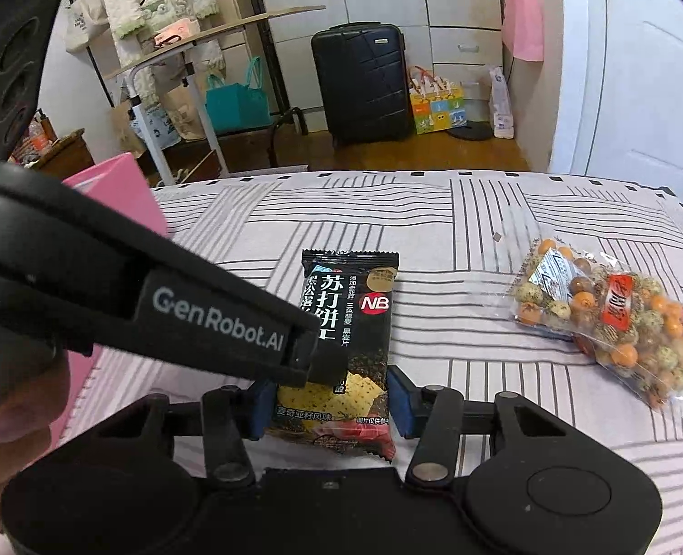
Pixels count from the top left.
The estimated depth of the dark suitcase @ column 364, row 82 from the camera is 1.22 m.
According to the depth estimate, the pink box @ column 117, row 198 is 0.26 m from the camera.
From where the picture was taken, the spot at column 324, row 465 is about 0.15 m away.
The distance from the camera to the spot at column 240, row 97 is 1.20 m.
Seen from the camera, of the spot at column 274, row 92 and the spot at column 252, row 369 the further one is the spot at column 274, row 92.
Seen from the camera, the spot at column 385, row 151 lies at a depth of 1.37 m.
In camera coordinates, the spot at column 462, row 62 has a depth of 1.29 m.
